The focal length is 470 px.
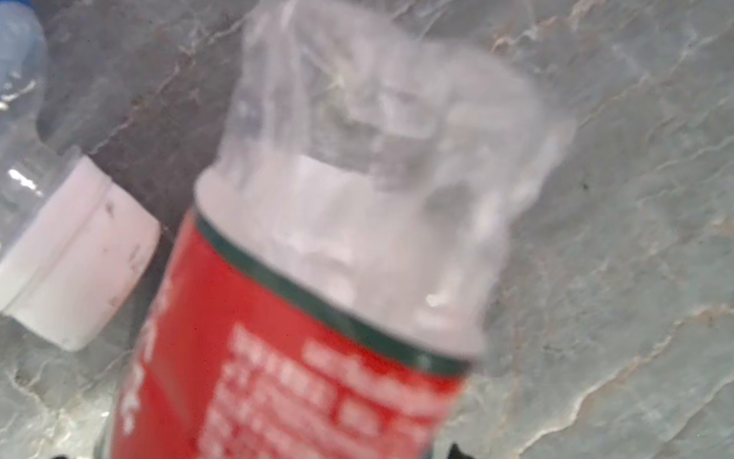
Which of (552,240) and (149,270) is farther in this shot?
(552,240)

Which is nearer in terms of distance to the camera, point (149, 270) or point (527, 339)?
point (149, 270)

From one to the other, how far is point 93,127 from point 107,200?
0.094ft

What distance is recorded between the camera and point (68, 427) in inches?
4.22

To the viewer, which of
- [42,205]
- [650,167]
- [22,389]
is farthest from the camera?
[650,167]

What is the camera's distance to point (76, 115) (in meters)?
0.09

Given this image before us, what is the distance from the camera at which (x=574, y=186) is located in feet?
0.40

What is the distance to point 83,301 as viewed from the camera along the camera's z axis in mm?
75

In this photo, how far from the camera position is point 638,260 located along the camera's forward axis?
129 millimetres

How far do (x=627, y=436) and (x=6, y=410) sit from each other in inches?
6.13

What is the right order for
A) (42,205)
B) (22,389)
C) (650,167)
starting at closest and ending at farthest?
(42,205) → (22,389) → (650,167)

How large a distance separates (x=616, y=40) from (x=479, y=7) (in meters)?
0.03

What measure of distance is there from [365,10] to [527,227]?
0.197 feet

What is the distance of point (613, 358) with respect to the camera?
133mm

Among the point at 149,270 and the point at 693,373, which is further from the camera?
the point at 693,373

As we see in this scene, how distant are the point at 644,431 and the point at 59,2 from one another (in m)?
0.17

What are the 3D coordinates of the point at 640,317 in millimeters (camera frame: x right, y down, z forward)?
(63, 19, 132)

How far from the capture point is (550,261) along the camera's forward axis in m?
0.12

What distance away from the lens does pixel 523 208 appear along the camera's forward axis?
0.12m

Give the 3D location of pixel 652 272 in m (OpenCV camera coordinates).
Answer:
(0.064, 0.009, 0.130)

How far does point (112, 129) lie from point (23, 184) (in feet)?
0.10

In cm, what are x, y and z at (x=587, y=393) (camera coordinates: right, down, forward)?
(5.2, 3.7, 13.3)

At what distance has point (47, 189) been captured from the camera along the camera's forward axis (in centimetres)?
7.1
